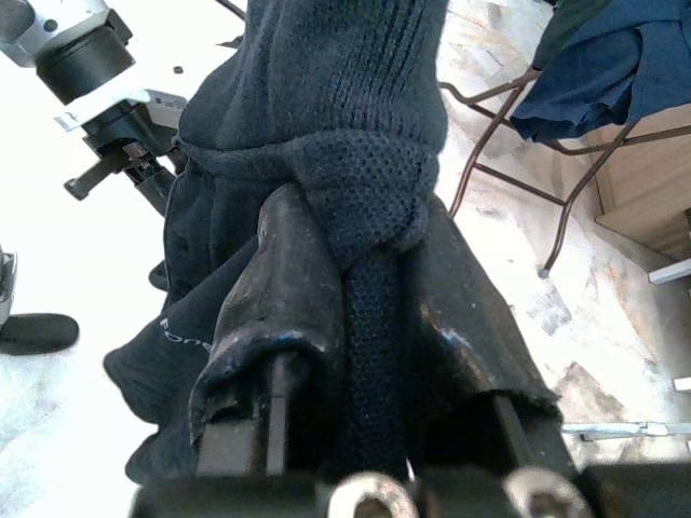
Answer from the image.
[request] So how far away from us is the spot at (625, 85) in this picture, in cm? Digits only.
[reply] 59.3
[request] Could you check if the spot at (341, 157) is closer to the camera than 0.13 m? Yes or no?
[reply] yes
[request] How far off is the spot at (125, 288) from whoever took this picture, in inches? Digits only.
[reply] 31.7
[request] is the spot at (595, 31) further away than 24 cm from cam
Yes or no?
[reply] yes
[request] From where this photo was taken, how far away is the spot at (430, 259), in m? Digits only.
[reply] 0.060
